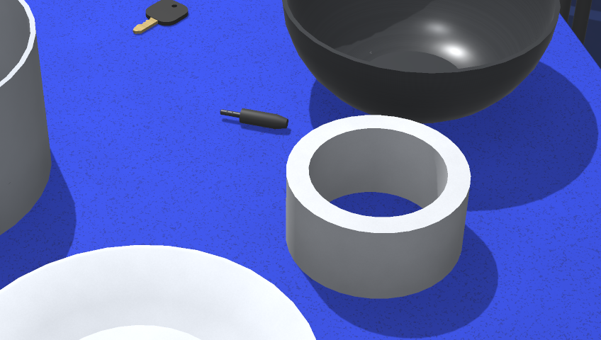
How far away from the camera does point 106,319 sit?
2.097 ft

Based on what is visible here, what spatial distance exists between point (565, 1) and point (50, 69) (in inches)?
46.87

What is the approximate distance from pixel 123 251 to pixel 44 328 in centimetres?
5.9

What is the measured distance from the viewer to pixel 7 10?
28.77 inches

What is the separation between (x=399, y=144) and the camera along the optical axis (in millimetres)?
702

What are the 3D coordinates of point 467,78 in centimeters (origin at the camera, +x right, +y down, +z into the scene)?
(9.6, -5.3, 70.8)

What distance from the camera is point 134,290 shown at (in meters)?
0.648

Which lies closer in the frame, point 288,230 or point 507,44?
point 288,230

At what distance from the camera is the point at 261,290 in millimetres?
635

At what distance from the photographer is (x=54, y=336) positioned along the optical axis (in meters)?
0.628

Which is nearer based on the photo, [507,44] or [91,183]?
[91,183]

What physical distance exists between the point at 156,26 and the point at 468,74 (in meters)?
0.258

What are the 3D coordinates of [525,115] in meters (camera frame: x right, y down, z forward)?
(0.145, -0.035, 0.789)

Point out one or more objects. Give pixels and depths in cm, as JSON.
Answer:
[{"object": "bowl", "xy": [423, 48], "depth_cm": 83.8}]

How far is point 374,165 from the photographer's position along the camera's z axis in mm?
716

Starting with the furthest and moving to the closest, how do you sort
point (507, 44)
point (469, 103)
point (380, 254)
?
point (507, 44)
point (469, 103)
point (380, 254)

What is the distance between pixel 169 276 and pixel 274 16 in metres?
0.285

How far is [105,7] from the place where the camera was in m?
0.883
